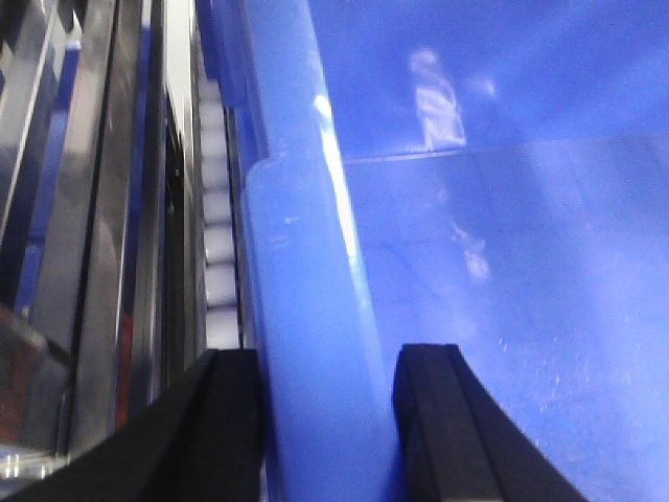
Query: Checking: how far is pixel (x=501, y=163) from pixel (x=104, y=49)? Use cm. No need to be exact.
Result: Roughly 37 centimeters.
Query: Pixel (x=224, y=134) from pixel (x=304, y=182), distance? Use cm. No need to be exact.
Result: Roughly 35 centimeters.
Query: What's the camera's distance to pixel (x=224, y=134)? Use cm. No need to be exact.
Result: Roughly 44 centimeters.
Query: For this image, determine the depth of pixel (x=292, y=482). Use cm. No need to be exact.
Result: Roughly 8 centimeters.
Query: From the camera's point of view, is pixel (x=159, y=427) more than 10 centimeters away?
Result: No.
